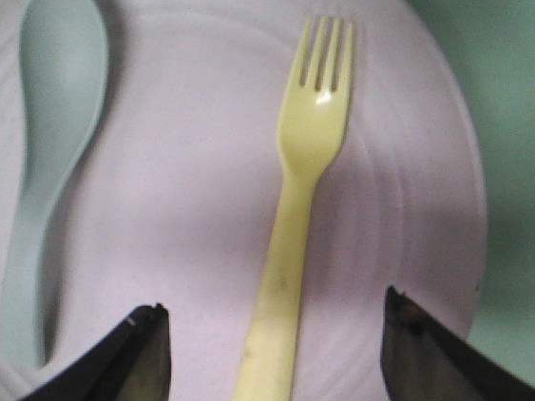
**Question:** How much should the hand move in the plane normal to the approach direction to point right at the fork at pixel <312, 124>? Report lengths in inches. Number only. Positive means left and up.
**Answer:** -0.6, 1.5

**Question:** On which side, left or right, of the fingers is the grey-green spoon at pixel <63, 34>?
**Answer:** left

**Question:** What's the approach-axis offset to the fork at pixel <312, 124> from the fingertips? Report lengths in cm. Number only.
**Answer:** 7.7

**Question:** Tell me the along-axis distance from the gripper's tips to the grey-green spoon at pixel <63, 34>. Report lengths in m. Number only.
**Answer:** 0.088

